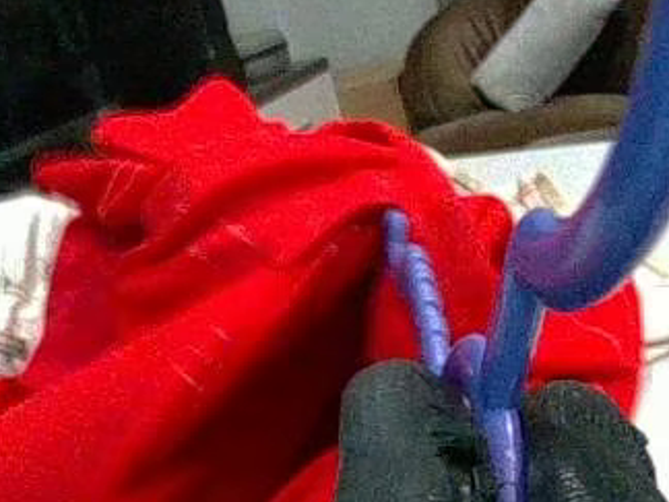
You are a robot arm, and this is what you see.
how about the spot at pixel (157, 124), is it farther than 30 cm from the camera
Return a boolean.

True

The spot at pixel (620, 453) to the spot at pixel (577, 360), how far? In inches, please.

11.3 in

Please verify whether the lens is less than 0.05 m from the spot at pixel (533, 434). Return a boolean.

False

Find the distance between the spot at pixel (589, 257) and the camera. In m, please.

0.060 m

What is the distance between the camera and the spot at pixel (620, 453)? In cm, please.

7.3 cm

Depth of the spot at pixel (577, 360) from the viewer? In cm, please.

34.7 cm

